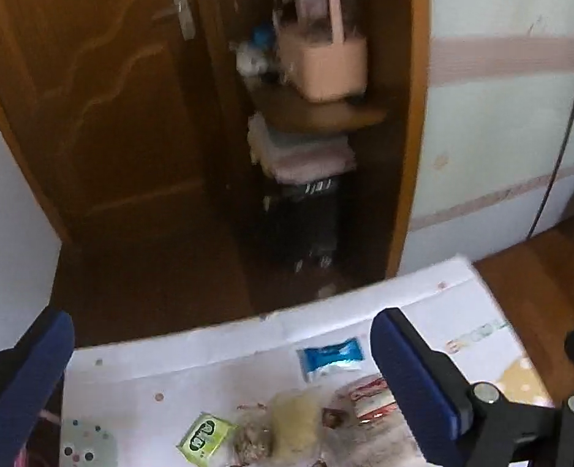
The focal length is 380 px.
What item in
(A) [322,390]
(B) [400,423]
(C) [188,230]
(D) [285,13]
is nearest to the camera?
(B) [400,423]

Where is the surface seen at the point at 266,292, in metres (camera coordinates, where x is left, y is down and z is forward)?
(0.072, 0.216, 1.386)

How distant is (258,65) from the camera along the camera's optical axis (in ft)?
3.471

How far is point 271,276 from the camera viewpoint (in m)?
1.434

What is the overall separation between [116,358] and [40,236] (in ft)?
3.675

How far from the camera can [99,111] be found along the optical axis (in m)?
1.194

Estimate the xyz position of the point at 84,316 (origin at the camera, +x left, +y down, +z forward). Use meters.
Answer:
(0.783, 0.343, 1.306)

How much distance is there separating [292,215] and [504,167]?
28.98 inches

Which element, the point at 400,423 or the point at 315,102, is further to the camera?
the point at 315,102

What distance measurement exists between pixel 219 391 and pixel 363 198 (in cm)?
86.0

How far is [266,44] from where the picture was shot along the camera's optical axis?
1.114 metres

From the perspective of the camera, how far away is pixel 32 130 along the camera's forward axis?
1146mm

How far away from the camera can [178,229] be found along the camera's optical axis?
1635 millimetres

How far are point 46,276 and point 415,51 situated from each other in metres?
1.498

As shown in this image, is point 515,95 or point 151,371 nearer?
point 151,371

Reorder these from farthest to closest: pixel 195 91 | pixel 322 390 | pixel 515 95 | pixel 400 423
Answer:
pixel 195 91 → pixel 515 95 → pixel 322 390 → pixel 400 423

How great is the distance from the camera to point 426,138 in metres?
0.887

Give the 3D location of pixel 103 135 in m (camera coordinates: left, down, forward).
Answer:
(0.685, -0.370, 1.264)

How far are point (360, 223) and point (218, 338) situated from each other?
0.836 m

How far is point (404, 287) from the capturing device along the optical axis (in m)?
0.564

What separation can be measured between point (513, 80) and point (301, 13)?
61.0 centimetres

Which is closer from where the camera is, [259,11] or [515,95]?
[515,95]

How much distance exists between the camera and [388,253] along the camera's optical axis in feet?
3.722
